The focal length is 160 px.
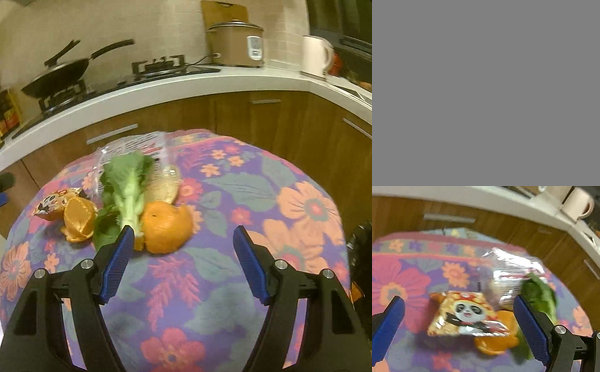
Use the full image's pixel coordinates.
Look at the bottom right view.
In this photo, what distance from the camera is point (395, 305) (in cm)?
9.0

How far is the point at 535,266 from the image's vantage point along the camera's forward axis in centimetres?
30.1

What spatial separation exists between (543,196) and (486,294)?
49.63 inches

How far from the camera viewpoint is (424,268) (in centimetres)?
24.8

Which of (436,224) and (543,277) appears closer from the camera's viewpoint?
(543,277)

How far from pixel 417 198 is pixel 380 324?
0.912 ft

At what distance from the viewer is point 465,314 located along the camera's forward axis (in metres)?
0.170

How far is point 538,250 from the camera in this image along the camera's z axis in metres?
0.823

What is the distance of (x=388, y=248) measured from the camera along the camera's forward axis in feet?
0.759

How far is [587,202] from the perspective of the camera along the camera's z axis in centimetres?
83.6

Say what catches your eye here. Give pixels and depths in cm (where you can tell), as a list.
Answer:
- panda snack packet [465, 316]: 16.9 cm
- clear plastic wrapper [509, 270]
- flowered cloth [397, 281]: 20.7 cm
- green leafy stalk [540, 296]: 23.2 cm

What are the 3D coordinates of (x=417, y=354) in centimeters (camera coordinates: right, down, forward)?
(-7.5, 9.2, 16.3)

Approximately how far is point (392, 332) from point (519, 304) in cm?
8.5

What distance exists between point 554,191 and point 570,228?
1.732 feet

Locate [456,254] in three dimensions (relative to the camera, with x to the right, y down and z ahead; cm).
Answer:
(-5.7, -4.7, 30.7)

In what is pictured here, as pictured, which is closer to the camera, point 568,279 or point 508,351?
point 508,351

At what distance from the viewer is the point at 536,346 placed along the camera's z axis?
8.3 centimetres

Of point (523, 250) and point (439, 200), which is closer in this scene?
point (439, 200)
